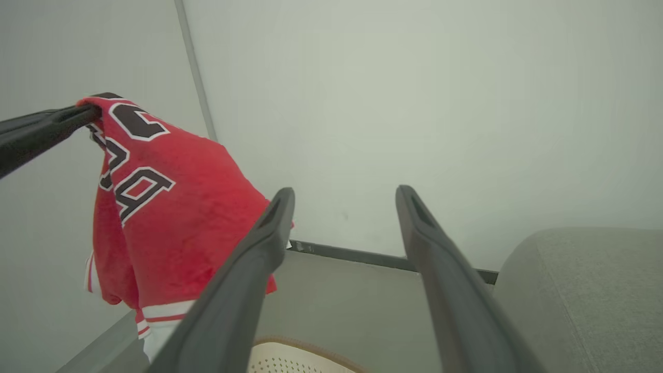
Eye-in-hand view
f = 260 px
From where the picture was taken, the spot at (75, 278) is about 59 centimeters away.
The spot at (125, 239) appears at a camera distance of 20 centimeters.
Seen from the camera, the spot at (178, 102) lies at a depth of 82 centimeters.
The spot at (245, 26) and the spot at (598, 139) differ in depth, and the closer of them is the spot at (598, 139).
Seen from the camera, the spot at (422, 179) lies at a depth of 73 centimeters.
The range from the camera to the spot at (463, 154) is 66 centimeters.
